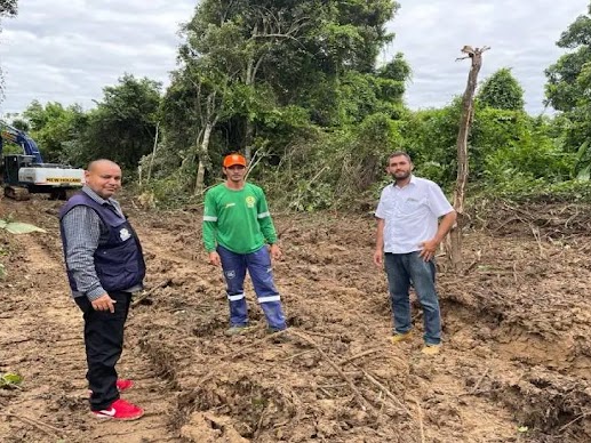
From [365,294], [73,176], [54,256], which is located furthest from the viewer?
[73,176]

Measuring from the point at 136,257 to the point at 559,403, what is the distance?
2689mm

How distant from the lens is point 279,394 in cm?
309

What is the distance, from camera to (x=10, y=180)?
17.0m

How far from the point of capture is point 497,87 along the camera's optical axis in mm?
20566

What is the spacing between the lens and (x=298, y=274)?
7609 mm

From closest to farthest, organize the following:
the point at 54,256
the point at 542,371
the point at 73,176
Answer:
the point at 542,371
the point at 54,256
the point at 73,176

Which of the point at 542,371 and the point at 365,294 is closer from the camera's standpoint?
the point at 542,371

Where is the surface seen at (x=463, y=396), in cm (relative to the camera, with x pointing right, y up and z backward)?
(109, -114, -362)

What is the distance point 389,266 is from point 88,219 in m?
2.52

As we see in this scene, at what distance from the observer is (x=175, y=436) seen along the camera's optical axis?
3128 millimetres

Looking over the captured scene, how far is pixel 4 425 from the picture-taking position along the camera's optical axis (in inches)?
127

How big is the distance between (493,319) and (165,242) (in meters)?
7.09

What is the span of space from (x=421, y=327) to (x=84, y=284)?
3252 millimetres

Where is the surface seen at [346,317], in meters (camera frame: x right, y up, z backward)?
(0.49, -0.92, -5.30)

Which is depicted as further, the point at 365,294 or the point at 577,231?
the point at 577,231

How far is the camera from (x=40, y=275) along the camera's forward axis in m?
7.74

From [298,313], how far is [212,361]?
4.91ft

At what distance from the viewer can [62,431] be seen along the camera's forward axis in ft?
10.3

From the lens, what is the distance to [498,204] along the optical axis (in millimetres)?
10895

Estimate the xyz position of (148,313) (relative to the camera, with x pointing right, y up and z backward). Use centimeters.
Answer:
(-153, -96, -569)

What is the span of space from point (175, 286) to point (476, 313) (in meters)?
3.57

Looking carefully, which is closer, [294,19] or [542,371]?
[542,371]
